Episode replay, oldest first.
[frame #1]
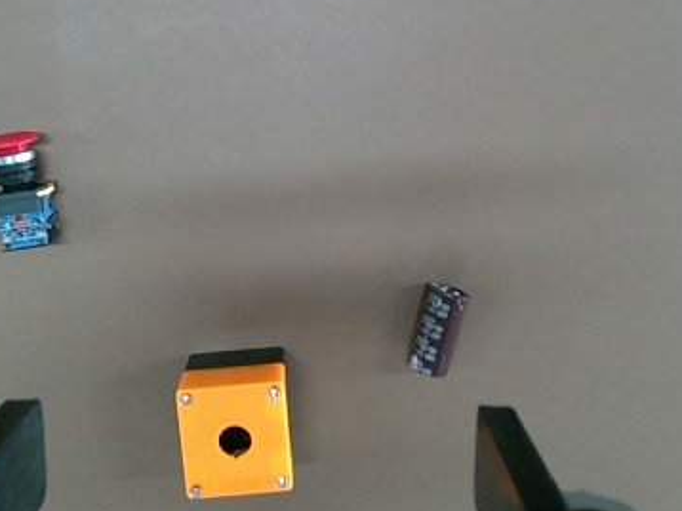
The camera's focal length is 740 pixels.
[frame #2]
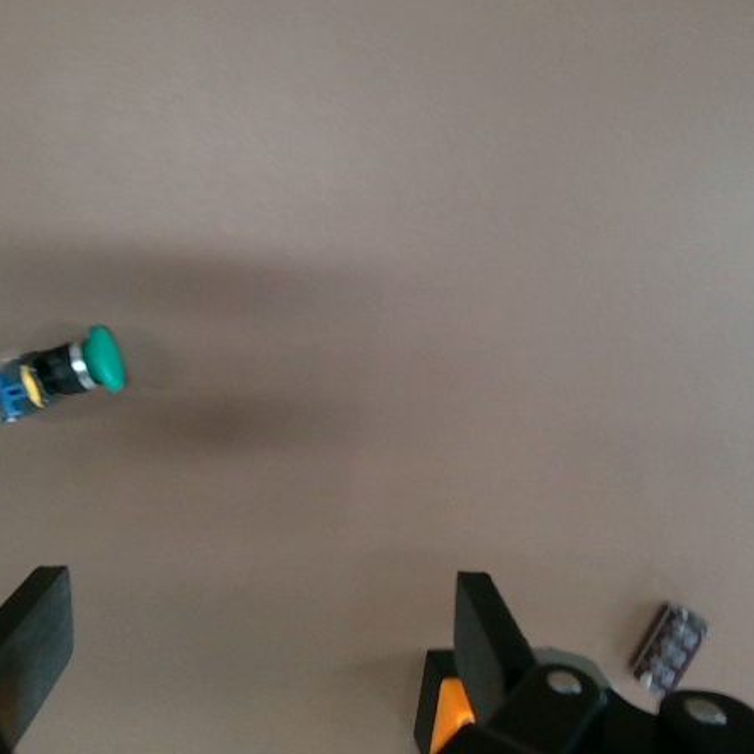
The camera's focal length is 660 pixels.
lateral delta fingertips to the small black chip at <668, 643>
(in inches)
right 10.8 inches
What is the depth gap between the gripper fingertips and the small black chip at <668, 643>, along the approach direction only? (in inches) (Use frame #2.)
around 11.4 inches
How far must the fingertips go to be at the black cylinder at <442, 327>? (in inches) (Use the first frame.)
around 14.8 inches
